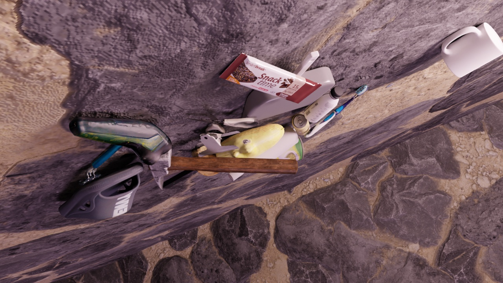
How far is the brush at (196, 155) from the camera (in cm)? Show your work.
Edge pixels: (201, 146), (211, 176)
Physical size across the view ≈ 7.7 cm
Size in the image = √((211 - 201)² + (176 - 146)²) = 32 px
Focal length ≈ 360 px
Depth = focal length · physical size / size in the image = 360 · 7.7 / 32 = 86.6 cm
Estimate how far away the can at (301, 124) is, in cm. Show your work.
Edge pixels: (294, 116), (307, 133)
Physical size across the view ≈ 5.3 cm
Size in the image = √((307 - 294)² + (133 - 116)²) = 21 px
Depth = focal length · physical size / size in the image = 360 · 5.3 / 21 = 90.9 cm
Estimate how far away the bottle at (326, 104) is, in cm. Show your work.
Edge pixels: (306, 119), (343, 89)
Physical size across the view ≈ 10.3 cm
Size in the image = √((343 - 306)² + (119 - 89)²) = 48 px
Depth = focal length · physical size / size in the image = 360 · 10.3 / 48 = 77.3 cm
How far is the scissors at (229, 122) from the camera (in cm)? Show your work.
Edge pixels: (190, 119), (257, 118)
Physical size across the view ≈ 12.3 cm
Size in the image = √((257 - 190)² + (119 - 118)²) = 67 px
Depth = focal length · physical size / size in the image = 360 · 12.3 / 67 = 66.1 cm
